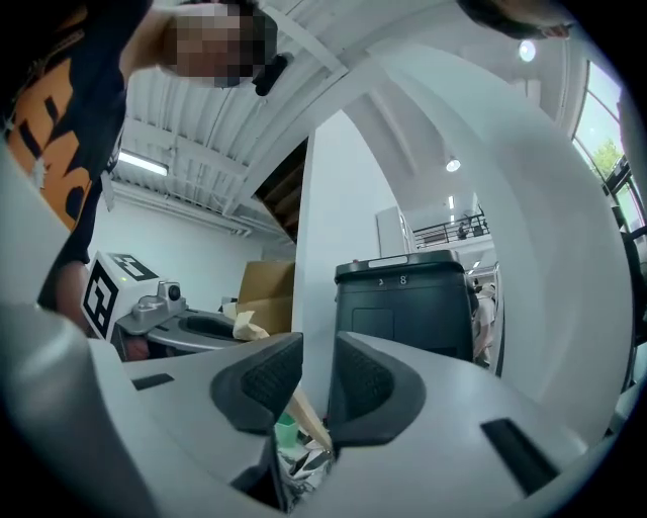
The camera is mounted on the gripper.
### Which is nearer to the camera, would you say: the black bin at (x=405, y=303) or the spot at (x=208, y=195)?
The black bin at (x=405, y=303) is nearer the lens.

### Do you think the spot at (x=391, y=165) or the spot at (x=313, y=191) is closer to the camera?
The spot at (x=313, y=191) is nearer.

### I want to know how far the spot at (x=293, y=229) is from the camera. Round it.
Close to 255 cm.

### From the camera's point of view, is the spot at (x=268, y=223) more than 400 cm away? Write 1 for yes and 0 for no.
0

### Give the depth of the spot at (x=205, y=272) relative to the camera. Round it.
I'd estimate 256 cm.

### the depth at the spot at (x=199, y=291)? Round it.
Close to 241 cm.

